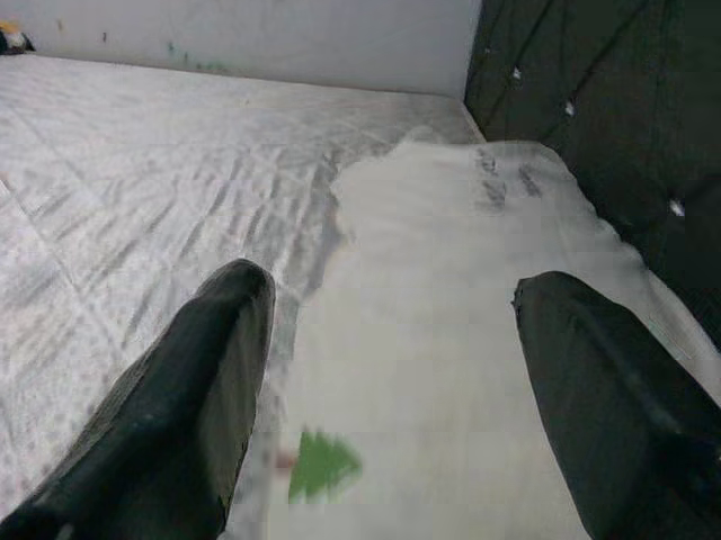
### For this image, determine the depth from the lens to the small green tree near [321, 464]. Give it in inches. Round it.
I'd estimate 11 inches.

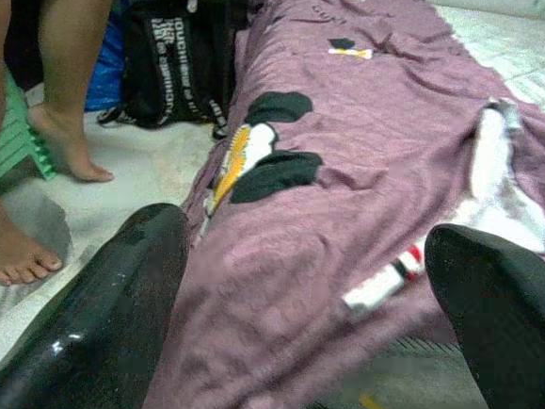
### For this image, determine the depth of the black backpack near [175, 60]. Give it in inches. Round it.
I'd estimate 46 inches.

